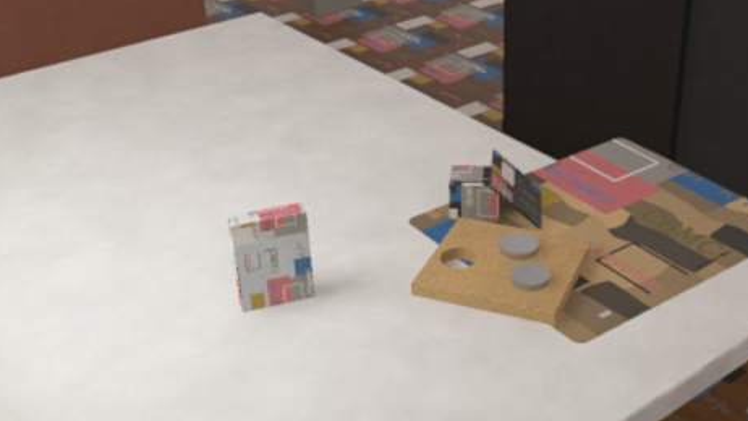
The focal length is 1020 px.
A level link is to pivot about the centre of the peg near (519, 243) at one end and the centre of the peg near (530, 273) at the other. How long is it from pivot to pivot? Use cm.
Approximately 5.3 cm.

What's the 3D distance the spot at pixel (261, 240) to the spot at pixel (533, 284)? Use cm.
Approximately 25.1 cm.

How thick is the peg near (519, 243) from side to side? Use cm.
Approximately 3.8 cm.

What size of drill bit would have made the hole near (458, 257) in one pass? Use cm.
Approximately 3.7 cm.

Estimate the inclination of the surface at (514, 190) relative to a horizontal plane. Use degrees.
Approximately 43°.

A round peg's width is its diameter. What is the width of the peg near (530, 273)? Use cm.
Approximately 3.7 cm.

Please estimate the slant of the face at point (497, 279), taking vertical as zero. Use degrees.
Approximately 90°.

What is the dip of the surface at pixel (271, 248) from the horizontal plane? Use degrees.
Approximately 90°.

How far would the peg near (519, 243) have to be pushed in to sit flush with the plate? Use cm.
Approximately 0.8 cm.

